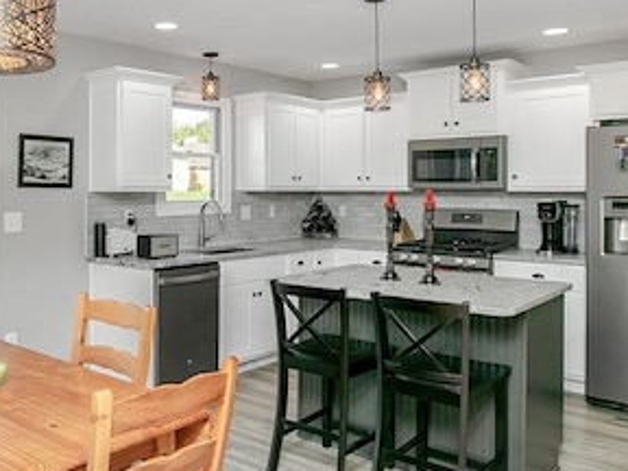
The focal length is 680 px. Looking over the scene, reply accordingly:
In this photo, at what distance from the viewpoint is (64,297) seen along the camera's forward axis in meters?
4.46

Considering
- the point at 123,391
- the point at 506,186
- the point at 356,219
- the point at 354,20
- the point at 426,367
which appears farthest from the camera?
the point at 356,219

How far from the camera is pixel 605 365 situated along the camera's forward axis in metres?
4.78

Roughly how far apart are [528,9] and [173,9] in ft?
6.98

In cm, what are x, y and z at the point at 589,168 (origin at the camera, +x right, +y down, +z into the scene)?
(172, -44, 481)

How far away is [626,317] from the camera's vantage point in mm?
4704

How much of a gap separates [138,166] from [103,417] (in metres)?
3.48

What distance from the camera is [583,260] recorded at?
16.5 feet

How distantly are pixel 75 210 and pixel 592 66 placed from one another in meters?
3.64

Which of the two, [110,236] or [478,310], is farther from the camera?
[110,236]

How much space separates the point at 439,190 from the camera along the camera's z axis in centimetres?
606

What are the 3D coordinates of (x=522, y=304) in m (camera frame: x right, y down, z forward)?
(0.85, 0.28, 3.16)

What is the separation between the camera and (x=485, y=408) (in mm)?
3416

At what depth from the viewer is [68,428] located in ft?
6.00

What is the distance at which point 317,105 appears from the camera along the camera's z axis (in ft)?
21.2

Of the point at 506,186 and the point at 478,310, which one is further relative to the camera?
the point at 506,186

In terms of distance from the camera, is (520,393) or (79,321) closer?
(79,321)

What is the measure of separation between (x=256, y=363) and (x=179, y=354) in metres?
1.02

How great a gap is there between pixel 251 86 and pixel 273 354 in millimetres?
2386

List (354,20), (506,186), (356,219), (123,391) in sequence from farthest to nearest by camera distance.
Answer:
(356,219), (506,186), (354,20), (123,391)

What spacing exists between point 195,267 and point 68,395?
2.62m

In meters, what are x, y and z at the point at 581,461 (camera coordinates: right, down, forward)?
(1.32, 1.15, 3.91)

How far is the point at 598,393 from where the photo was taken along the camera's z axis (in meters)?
4.83
